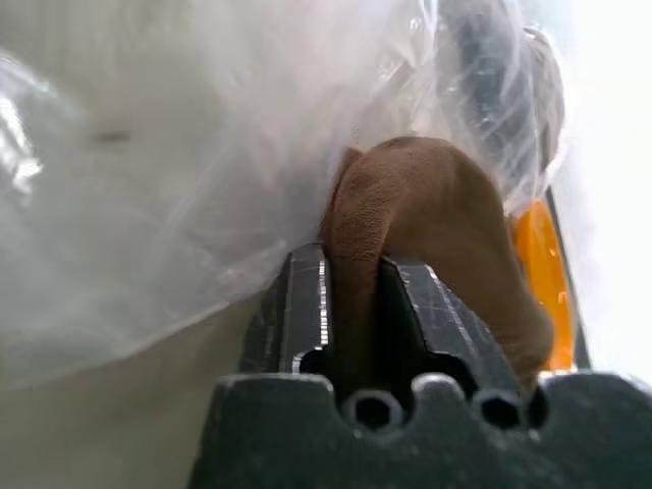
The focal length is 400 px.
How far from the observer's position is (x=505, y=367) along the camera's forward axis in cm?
6.3

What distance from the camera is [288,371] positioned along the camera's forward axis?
0.06m

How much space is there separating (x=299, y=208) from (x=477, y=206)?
2.47 inches

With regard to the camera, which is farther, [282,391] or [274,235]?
[274,235]

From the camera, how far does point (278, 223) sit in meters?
0.10

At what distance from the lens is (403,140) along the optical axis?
120mm

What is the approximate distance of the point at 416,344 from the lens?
0.221 feet

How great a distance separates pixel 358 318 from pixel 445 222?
54 millimetres

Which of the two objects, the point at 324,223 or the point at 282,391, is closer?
the point at 282,391

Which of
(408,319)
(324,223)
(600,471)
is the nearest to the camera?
(600,471)

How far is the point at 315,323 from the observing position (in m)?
0.07

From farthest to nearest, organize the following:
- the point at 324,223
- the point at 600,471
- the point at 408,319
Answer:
the point at 324,223 → the point at 408,319 → the point at 600,471

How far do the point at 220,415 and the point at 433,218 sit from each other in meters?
0.08

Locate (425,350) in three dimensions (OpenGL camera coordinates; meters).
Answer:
(0.017, -0.017, -0.064)

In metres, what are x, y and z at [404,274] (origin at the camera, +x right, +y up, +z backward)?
(0.017, -0.006, -0.082)

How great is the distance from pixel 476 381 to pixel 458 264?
71 millimetres

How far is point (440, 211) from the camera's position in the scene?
0.395 ft

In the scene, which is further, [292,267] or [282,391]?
[292,267]

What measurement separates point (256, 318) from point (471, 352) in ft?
0.12

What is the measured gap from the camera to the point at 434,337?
0.216ft

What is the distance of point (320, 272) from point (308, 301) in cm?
1.1

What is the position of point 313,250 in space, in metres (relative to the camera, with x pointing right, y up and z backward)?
(-0.002, -0.001, -0.094)

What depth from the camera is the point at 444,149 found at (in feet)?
0.41
